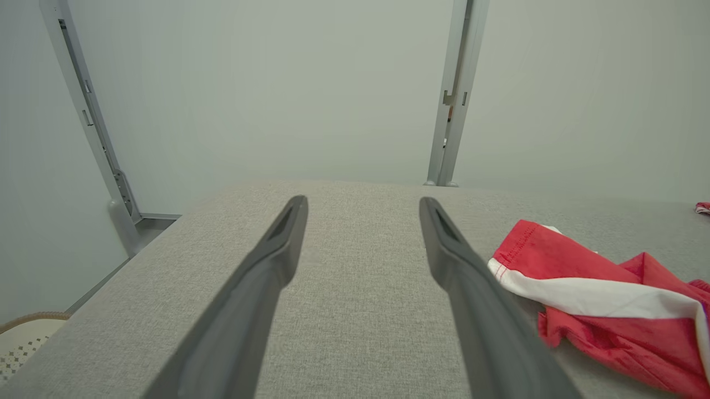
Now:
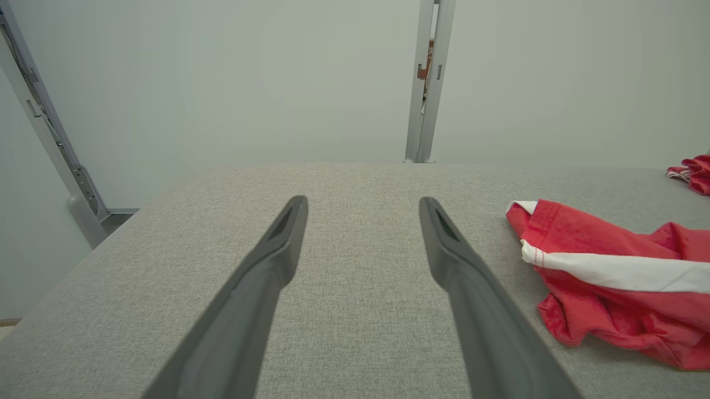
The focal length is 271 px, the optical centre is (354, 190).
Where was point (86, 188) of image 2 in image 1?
[123, 193]
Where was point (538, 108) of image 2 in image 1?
[563, 136]
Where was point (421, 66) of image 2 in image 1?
[447, 93]
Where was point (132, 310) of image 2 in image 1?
[180, 312]
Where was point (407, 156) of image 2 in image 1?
[429, 178]
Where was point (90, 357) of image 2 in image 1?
[142, 353]
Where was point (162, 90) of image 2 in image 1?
[202, 106]
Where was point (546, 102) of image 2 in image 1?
[571, 130]
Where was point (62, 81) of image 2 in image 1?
[111, 93]
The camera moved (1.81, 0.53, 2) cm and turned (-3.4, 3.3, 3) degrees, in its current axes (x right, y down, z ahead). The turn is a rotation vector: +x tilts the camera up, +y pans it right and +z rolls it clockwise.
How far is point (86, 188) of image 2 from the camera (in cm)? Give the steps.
In image 1: (123, 193)
Lens distortion: too large to triangulate
Estimated depth: about 79.0 cm
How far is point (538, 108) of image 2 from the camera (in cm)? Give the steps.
In image 1: (563, 136)
Lens distortion: small
With the camera's turn undone = (563, 136) rotated by (3.4, -3.3, -3) degrees = (539, 111)
Disparity in y = 111 - 108 = 3 px, too small to triangulate
Estimated depth: about 73.1 cm
